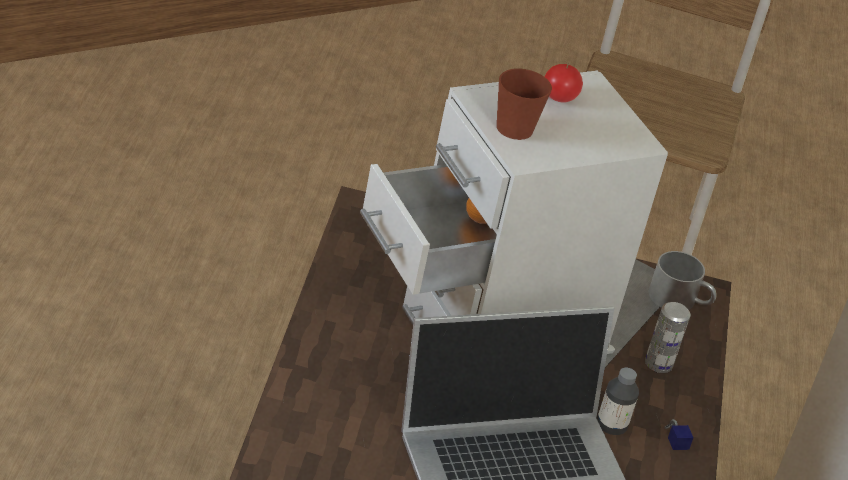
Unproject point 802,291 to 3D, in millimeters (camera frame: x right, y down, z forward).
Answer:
(1072, 146, 5166)

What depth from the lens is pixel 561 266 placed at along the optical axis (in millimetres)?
3088

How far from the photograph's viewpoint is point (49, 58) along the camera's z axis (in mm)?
5446

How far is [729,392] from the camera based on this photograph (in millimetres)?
4775

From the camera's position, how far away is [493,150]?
295.5 cm

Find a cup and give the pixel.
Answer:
(521, 102)

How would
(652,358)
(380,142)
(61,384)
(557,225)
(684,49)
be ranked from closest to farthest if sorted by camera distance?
(557,225) → (652,358) → (61,384) → (380,142) → (684,49)

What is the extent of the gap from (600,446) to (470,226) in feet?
1.447

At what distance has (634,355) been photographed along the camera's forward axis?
3.365 metres

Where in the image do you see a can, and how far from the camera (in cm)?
(667, 337), 328.1 cm

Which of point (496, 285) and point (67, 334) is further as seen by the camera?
point (67, 334)

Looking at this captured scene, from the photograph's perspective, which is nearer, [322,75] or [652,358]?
[652,358]

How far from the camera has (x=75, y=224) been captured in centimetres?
486.8

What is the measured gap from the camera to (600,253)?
122.39 inches

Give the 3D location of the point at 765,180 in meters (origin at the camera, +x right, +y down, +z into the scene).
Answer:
(1.043, -0.182, 5.569)

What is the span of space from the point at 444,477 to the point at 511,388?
0.669 feet

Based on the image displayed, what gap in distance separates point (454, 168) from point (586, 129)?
235mm

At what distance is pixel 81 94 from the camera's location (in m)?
5.330

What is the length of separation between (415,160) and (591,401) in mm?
2250
